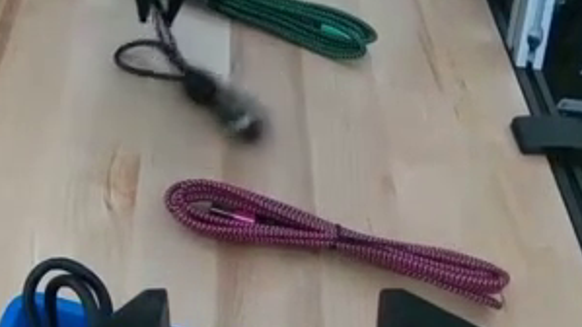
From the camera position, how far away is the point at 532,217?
364mm

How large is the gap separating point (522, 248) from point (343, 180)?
0.101 m

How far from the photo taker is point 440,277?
0.307m

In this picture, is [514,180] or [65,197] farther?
[514,180]

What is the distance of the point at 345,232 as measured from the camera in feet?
1.011

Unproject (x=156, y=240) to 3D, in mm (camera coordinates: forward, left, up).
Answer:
(294, 64, -37)

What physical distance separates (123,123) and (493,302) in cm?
20.8

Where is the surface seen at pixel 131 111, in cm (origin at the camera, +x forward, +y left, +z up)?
(34.2, 8.8, 2.8)

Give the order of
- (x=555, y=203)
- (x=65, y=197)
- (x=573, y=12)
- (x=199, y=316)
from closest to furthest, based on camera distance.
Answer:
1. (x=199, y=316)
2. (x=65, y=197)
3. (x=555, y=203)
4. (x=573, y=12)

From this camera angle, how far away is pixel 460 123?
40.1 cm

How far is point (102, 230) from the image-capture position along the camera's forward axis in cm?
28.9

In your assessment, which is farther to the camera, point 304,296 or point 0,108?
point 0,108

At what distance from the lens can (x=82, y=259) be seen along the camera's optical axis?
27.7cm

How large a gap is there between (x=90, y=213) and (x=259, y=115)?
11.6 cm

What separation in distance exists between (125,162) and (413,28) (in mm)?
234

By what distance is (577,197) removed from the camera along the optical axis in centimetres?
38.3

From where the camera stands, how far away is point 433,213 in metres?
0.348

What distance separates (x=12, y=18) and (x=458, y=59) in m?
0.287

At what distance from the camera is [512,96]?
0.430 meters

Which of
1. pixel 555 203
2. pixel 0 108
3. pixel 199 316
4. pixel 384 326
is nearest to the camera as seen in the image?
pixel 384 326

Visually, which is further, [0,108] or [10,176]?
[0,108]

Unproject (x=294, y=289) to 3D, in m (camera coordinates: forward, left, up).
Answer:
(0.295, -0.001, -0.059)

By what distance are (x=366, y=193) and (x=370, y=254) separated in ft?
0.161
